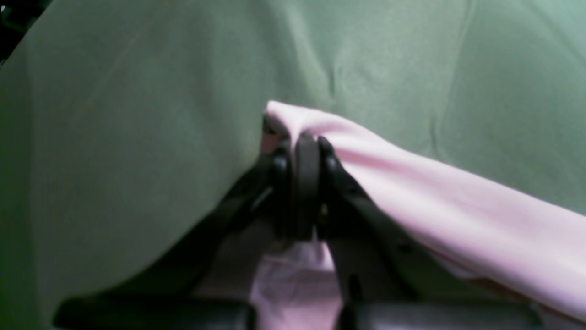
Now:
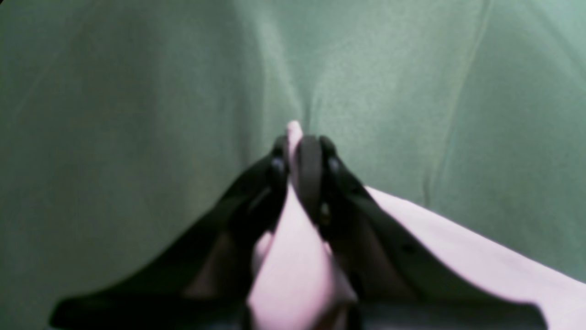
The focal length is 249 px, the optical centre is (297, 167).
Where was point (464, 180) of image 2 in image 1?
[465, 127]
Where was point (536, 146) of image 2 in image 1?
[526, 99]
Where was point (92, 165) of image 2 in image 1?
[167, 121]
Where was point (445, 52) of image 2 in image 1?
[441, 29]
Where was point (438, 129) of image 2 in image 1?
[440, 88]
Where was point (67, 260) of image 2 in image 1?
[151, 190]
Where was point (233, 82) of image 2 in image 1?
[271, 57]
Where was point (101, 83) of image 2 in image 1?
[170, 62]
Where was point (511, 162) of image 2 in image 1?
[504, 112]
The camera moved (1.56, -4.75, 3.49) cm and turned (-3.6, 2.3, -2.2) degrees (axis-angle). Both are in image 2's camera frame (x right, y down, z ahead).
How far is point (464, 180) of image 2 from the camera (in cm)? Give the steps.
In image 1: (465, 127)
Lens distortion: small
Corrected for the turn = (465, 127) rotated by (3.6, -2.3, 2.2) degrees = (454, 118)
Disparity in y = 118 - 180 = -62 px
Pixels from centre = 118 - 167 = -49 px
Depth = (focal length * move down - pixels from centre * move ahead) / disparity = (249 * (-4.75) - (-49) * 3.49) / (-62) = (-1182.75 - (-171.01)) / (-62) = -1011.74 / (-62) = 16.3 cm
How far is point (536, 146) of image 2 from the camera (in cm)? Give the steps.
In image 1: (526, 99)
Lens distortion: small
Corrected for the turn = (526, 99) rotated by (3.6, -2.3, 2.2) degrees = (515, 93)
Disparity in y = 93 - 146 = -53 px
Pixels from centre = 93 - 167 = -74 px
Depth = (focal length * move down - pixels from centre * move ahead) / disparity = (249 * (-4.75) - (-74) * 3.49) / (-53) = (-1182.75 - (-258.26)) / (-53) = -924.49 / (-53) = 17.4 cm
